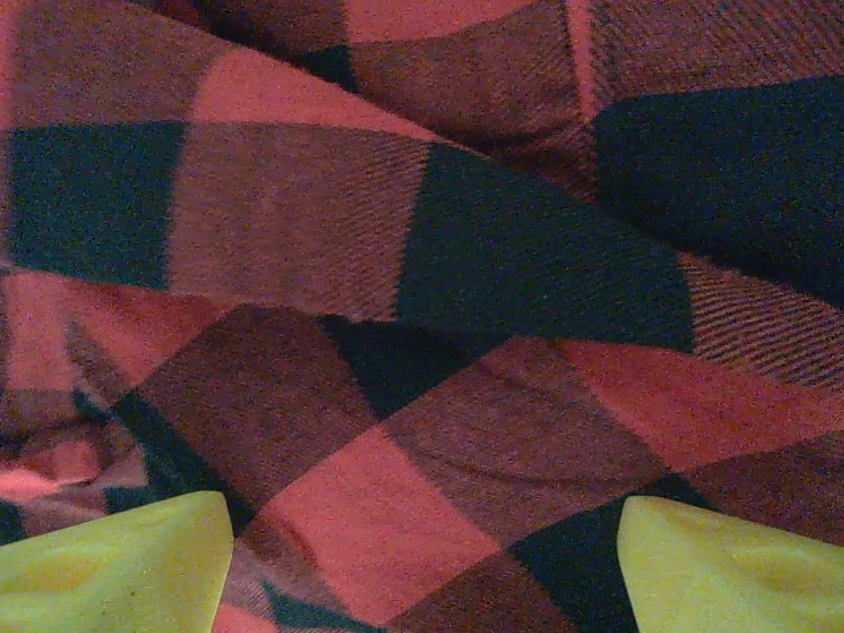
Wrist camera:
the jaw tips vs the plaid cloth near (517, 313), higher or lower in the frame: lower
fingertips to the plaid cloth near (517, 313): 43 mm
